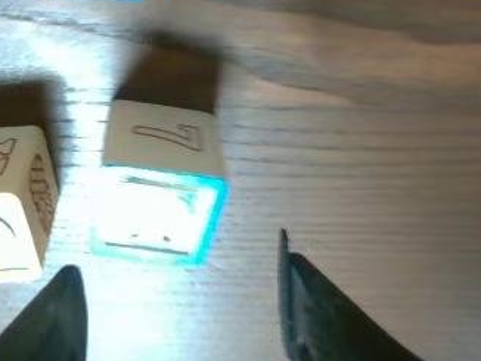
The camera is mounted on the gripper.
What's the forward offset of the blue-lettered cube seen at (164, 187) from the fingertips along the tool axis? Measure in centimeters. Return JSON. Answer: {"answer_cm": 2.3}
